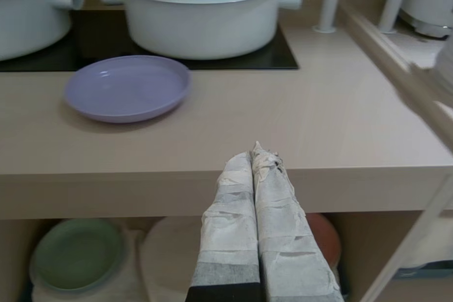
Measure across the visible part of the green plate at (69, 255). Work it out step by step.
Physical span: about 21.1 cm
Edges: (33, 255), (124, 255)
Span in the image = 124 - 33 = 91 px
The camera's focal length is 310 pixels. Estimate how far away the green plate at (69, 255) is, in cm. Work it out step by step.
Distance from the camera = focal length * physical span / span in the image = 310 * 21.1 / 91 = 71.9 cm
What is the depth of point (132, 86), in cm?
52.3
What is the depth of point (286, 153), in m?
0.407
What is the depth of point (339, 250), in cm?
74.7
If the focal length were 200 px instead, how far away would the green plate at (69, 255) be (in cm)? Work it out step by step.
Distance from the camera = focal length * physical span / span in the image = 200 * 21.1 / 91 = 46.4 cm
